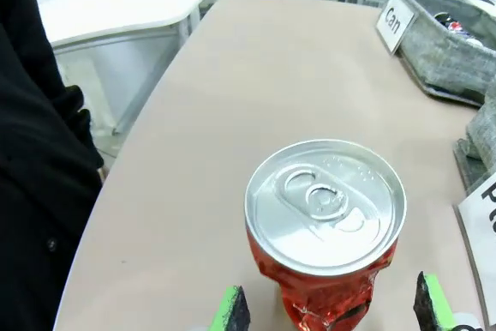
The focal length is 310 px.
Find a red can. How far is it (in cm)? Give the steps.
Location: (324, 207)
Edge pixels: (245, 199), (386, 266)
Size in pixels = sqrt((386 - 245)^2 + (266 - 199)^2) = 156 px
True size: about 4.9 cm
Depth = focal length * true size / size in pixels = 310 * 4.9 / 156 = 9.7 cm
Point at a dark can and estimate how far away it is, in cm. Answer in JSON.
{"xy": [444, 17], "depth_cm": 41.9}
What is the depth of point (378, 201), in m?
0.093
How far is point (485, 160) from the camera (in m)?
0.226
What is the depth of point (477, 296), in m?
0.195
